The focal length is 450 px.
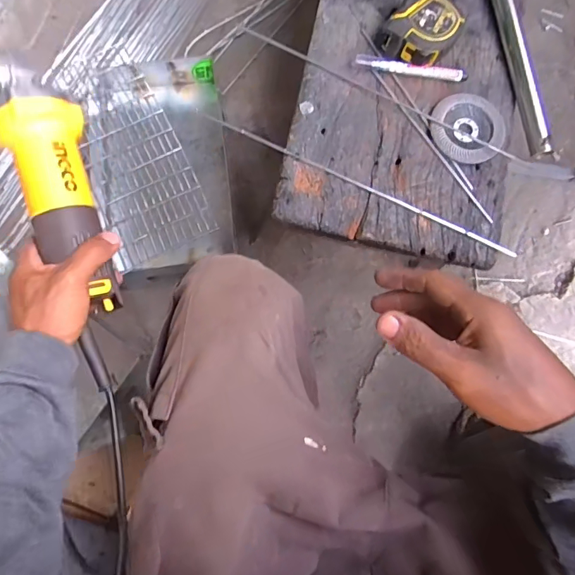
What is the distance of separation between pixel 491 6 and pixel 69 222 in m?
0.53

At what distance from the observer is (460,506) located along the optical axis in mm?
404

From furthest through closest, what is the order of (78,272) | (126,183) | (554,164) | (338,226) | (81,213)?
(554,164), (126,183), (338,226), (81,213), (78,272)

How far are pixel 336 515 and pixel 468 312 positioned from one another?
8.11 inches

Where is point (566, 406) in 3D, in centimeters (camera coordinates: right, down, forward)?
(17.1, 7.1, 28.2)

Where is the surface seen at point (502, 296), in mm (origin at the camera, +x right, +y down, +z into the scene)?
(418, 13, 873)

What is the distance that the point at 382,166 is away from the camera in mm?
483

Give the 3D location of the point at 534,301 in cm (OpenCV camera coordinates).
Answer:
(48.5, 2.3, 88.3)

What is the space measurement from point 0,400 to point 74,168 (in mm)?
214

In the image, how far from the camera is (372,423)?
0.84 m

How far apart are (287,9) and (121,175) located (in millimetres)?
511

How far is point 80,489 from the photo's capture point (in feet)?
1.77

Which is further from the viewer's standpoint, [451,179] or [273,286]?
[451,179]

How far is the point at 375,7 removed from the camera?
0.50m

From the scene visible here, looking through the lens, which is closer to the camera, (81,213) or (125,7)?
(81,213)

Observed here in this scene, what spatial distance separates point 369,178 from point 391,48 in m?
0.15

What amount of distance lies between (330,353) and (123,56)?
759mm

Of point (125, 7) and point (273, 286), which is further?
point (125, 7)

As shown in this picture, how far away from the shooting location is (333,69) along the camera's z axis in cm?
49.1

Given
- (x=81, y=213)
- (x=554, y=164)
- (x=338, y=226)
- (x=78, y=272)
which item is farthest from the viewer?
(x=554, y=164)

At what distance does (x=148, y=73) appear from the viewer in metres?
0.74

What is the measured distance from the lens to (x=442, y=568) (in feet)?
1.23

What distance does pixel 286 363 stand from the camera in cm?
39.1
